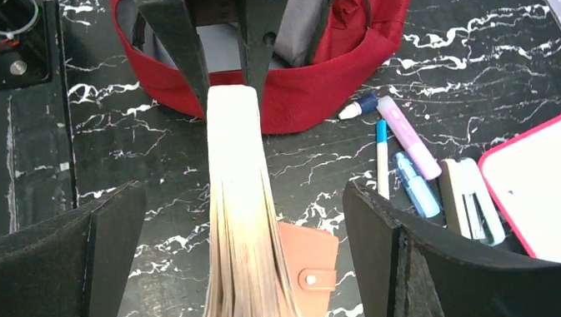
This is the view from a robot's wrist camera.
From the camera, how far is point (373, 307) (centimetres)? 11.3
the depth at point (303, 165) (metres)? 0.445
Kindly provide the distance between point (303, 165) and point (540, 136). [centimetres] 26.4
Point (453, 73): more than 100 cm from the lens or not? no
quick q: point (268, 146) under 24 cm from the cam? no
